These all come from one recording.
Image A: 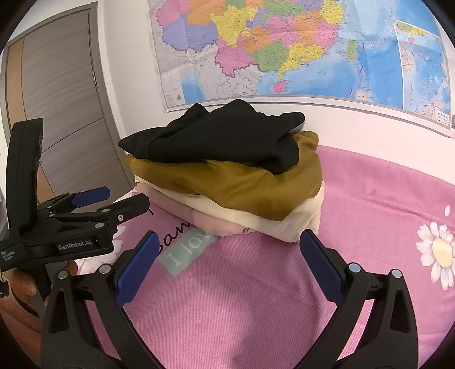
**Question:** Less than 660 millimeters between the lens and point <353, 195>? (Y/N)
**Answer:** Y

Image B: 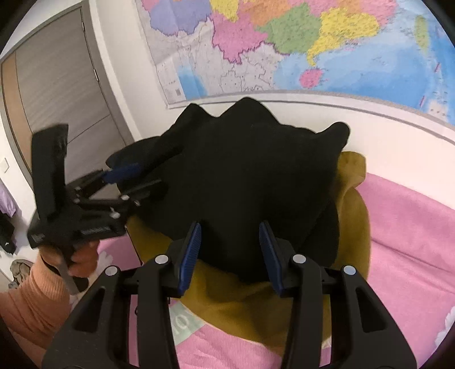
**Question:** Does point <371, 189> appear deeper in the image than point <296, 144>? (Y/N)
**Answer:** Y

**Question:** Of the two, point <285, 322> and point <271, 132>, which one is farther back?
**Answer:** point <271, 132>

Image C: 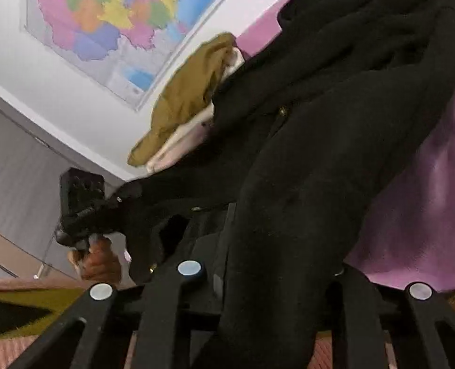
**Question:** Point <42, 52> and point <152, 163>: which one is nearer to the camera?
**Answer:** point <152, 163>

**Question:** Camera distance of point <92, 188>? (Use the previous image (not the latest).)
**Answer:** ~173 millimeters

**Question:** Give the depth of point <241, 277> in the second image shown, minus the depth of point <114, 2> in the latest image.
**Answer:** -480 millimeters

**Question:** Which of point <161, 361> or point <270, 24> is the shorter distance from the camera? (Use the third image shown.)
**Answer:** point <161, 361>

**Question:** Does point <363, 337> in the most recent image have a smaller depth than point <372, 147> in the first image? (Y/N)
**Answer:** Y

